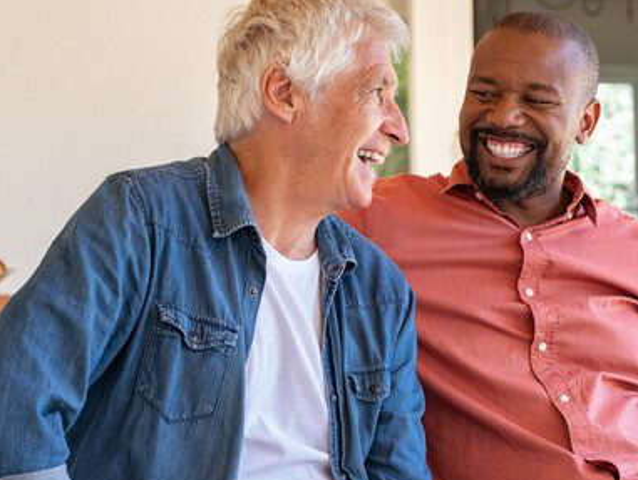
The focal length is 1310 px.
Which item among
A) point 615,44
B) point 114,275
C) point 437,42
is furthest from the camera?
point 615,44

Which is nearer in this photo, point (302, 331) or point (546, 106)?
point (302, 331)

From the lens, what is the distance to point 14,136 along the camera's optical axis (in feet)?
14.0

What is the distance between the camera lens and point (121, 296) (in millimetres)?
1464

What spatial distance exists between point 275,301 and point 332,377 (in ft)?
0.39

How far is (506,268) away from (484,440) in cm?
27

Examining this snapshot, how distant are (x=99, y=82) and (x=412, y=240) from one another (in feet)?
8.35

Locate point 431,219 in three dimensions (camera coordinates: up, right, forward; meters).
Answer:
(0.03, 0.17, 2.02)

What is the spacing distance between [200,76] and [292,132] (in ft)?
9.25

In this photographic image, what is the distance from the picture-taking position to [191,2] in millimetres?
4432

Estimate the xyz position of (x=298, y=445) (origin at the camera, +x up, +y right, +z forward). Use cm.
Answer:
(-25, -2, 158)

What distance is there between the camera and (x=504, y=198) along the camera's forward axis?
79.7 inches

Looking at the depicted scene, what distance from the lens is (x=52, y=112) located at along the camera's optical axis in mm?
4293

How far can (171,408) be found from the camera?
4.91 feet

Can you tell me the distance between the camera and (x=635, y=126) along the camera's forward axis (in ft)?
28.6

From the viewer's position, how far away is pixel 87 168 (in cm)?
432

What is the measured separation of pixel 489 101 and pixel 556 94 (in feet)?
0.34

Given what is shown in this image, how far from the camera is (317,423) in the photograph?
1.61 metres

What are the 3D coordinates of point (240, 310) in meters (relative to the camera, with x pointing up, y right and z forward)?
(-0.08, -0.09, 1.55)

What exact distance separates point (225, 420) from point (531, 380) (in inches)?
22.6

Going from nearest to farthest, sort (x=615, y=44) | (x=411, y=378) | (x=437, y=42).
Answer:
1. (x=411, y=378)
2. (x=437, y=42)
3. (x=615, y=44)

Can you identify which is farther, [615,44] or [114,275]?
[615,44]
